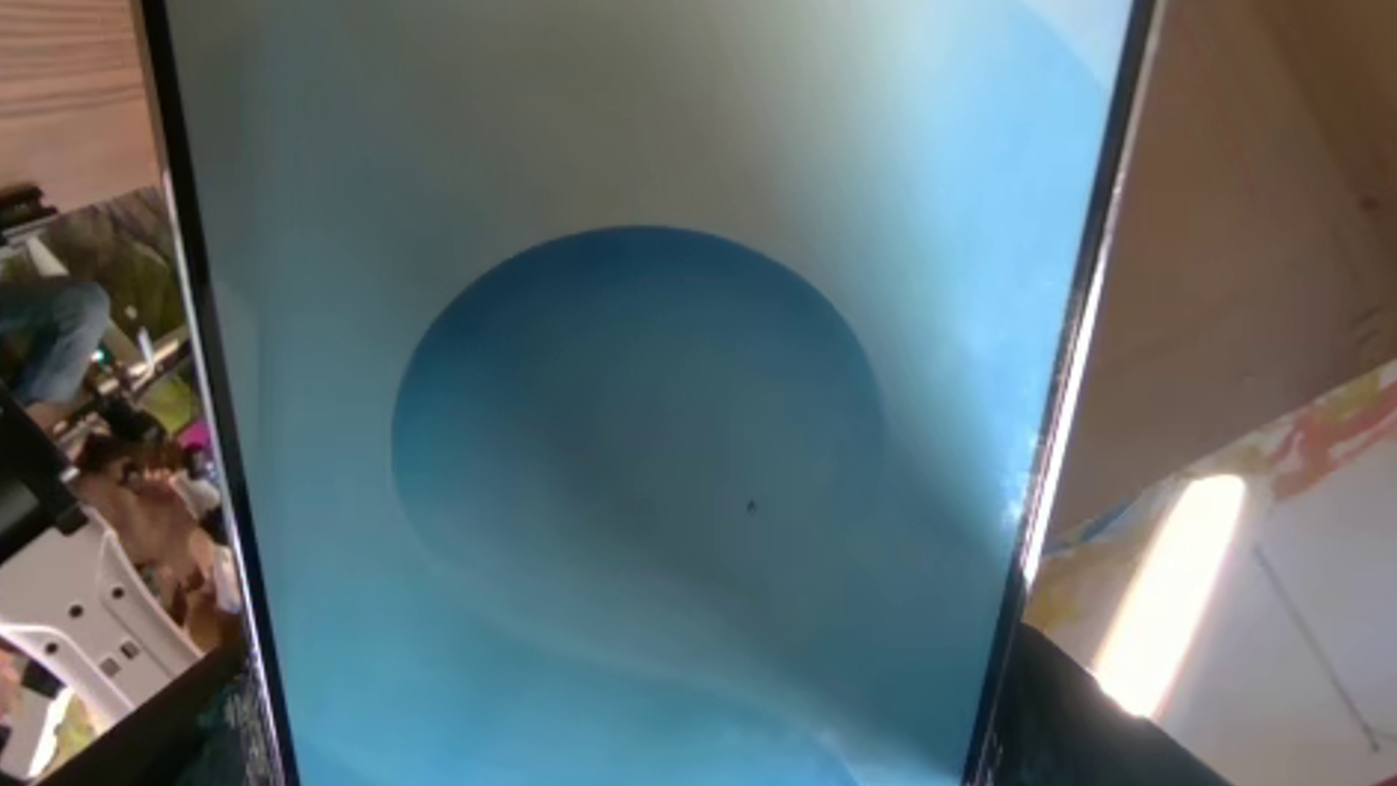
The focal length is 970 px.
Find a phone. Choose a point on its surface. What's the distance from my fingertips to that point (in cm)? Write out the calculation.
Where the fingertips would meet: pixel (610, 685), depth ≈ 9.5 cm
Phone: pixel (642, 114), depth ≈ 7.0 cm
Forward = object depth - fingertip depth = 7.0 - 9.5 = -2.5 cm
Right of the fingertips ≈ 0.3 cm
Down from the fingertips ≈ -5.0 cm
Distance = sqrt(forward^2 + right^2 + down^2) = sqrt((-2.5)^2 + 0.3^2 + (-5.0)^2) = 5.6 cm
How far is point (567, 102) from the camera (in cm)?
7.0
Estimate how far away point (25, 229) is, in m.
0.546
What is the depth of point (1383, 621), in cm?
198.7
